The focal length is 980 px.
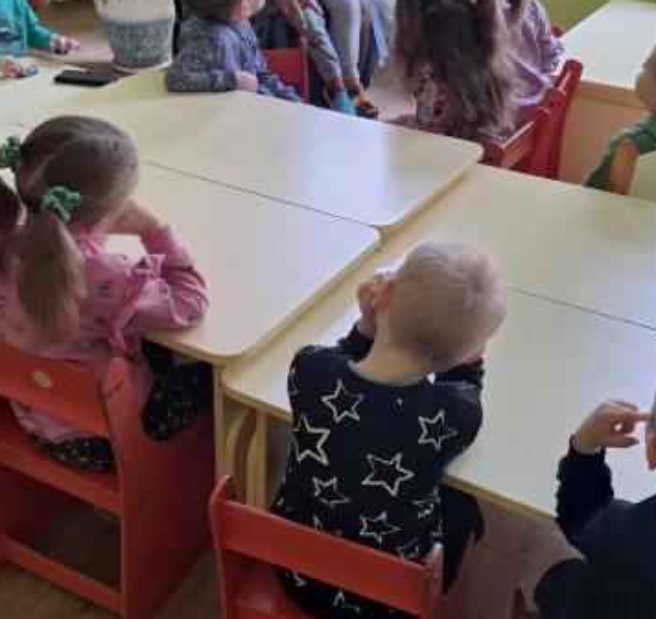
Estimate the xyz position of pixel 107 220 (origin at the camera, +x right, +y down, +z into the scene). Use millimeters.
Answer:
(-347, -141, 1533)

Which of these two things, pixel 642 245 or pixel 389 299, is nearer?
pixel 389 299

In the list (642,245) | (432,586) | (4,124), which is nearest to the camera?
(432,586)

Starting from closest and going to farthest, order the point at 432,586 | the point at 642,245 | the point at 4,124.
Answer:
the point at 432,586 < the point at 642,245 < the point at 4,124

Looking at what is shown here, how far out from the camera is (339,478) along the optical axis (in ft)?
4.39

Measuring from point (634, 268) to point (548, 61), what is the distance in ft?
3.94

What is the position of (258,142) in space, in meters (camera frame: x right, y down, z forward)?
(-0.16, -0.38, 2.19)

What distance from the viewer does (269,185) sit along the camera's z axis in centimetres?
200

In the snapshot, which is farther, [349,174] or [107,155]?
[349,174]

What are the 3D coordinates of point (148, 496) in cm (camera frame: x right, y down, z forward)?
(-30, 31, 166)

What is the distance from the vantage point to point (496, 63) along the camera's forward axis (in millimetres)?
2306

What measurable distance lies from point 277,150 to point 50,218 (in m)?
0.86

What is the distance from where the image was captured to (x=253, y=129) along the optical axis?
2.25 metres

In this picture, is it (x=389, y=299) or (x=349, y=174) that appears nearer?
(x=389, y=299)

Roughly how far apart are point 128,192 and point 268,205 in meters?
0.44

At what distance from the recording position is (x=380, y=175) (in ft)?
6.76

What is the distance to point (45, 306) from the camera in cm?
142

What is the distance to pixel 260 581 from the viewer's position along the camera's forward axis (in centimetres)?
147

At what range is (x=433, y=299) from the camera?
126 centimetres

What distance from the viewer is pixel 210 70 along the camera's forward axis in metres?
2.44

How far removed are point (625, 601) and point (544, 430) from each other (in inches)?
10.9

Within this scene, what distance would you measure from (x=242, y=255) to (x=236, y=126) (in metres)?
0.62

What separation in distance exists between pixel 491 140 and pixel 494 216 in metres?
0.42
